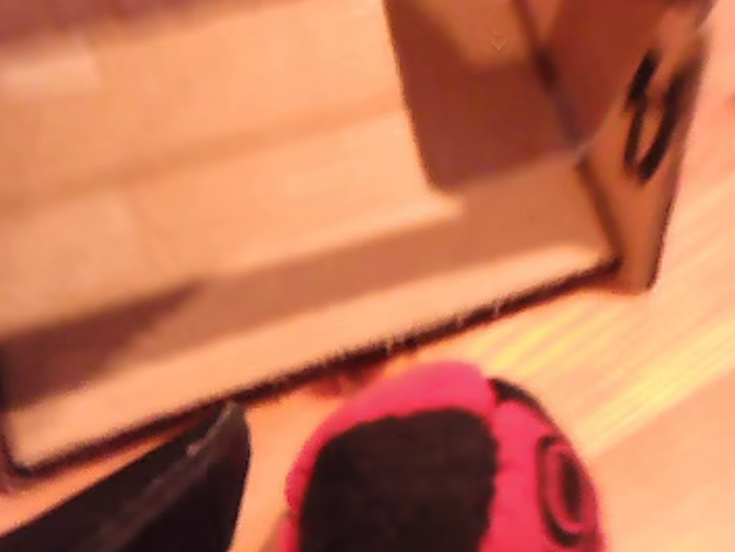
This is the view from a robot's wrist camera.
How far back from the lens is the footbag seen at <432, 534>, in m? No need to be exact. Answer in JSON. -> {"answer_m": 0.14}
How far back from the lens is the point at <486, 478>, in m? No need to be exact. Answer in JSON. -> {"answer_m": 0.14}
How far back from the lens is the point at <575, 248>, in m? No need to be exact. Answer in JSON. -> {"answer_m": 0.22}
